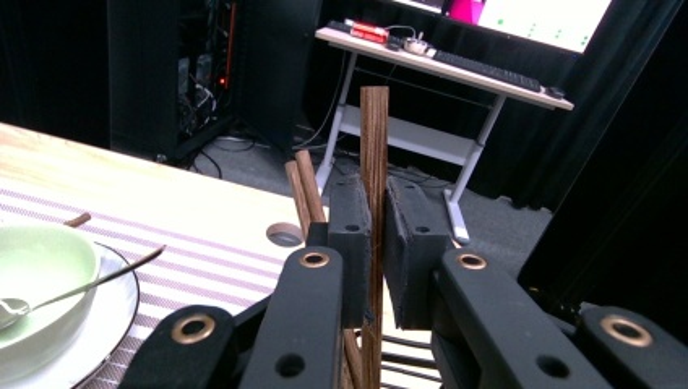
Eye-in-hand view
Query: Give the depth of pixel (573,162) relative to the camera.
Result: Roughly 1975 millimeters.
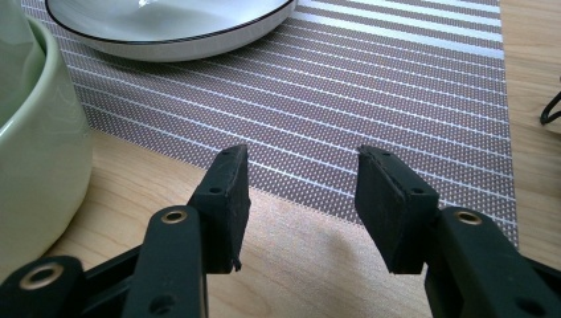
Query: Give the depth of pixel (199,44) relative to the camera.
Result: Roughly 158 millimeters.
